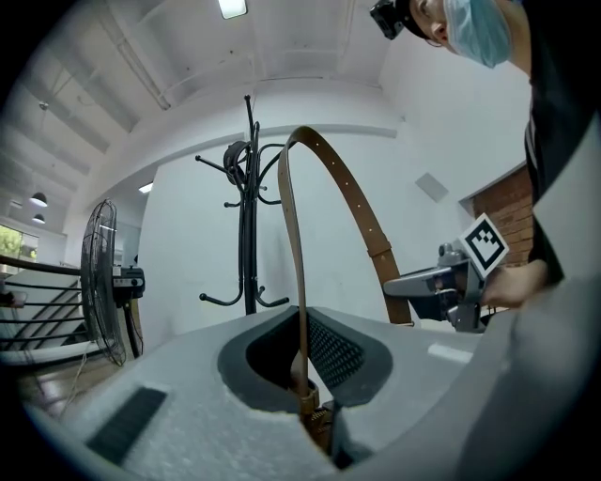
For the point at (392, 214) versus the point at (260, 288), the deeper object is the point at (392, 214).
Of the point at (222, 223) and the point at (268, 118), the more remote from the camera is the point at (268, 118).
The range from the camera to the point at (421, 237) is 31.0 in.
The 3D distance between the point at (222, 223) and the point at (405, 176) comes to 53.6 in.
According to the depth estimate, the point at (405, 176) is 35.3 in from the camera.
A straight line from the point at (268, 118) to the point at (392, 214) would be 49.0 in long.
